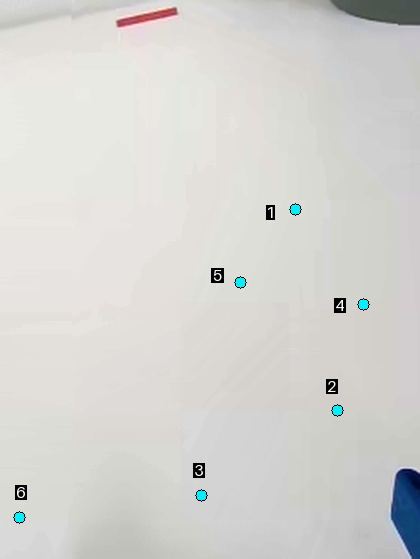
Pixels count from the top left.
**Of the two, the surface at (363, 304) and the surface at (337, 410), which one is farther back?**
The surface at (363, 304) is further.

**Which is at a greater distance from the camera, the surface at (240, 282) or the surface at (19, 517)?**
It would be the surface at (240, 282).

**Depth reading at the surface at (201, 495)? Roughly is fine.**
Estimated at 18 centimetres.

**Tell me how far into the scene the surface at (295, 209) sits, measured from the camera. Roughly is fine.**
It's about 28 centimetres away.

